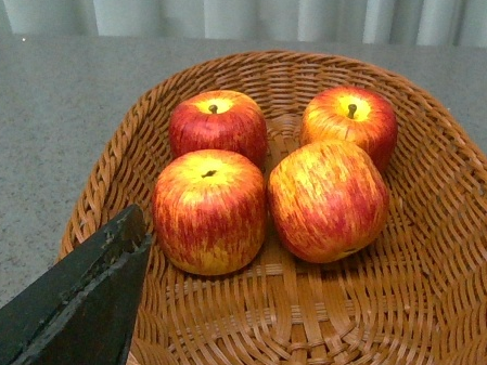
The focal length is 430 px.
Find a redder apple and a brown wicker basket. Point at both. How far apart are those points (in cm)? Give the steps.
Redder apple: at (209, 200), depth: about 22.8 cm
Brown wicker basket: at (422, 302), depth: about 24.2 cm
Offset in the image plane: about 13.1 cm
Depth offset = 24.2 - 22.8 = 1.4 cm
Distance = sqrt(offset in the image plane^2 + depth offset^2) = sqrt(13.1^2 + 1.4^2) = 13.2 cm
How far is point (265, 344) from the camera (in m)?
0.221
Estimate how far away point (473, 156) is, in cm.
27.4
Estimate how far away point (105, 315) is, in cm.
7.9
